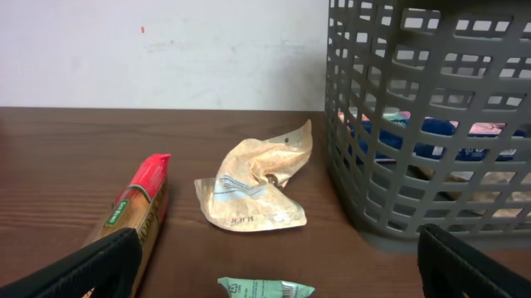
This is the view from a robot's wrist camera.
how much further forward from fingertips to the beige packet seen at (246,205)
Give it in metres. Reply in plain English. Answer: The beige packet seen at (246,205) lies ahead of the gripper tips, along the gripper axis, by 0.171 metres.
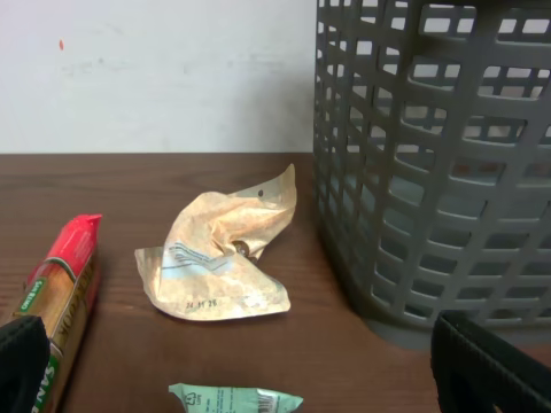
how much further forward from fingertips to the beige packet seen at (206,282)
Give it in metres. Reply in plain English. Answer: The beige packet seen at (206,282) lies ahead of the gripper tips, along the gripper axis, by 0.173 metres.
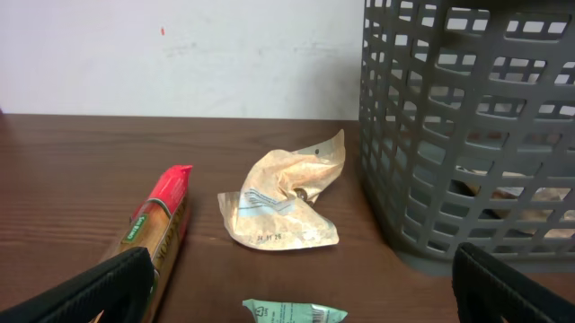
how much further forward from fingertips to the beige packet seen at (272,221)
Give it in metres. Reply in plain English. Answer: The beige packet seen at (272,221) lies ahead of the gripper tips, along the gripper axis, by 0.173 metres.
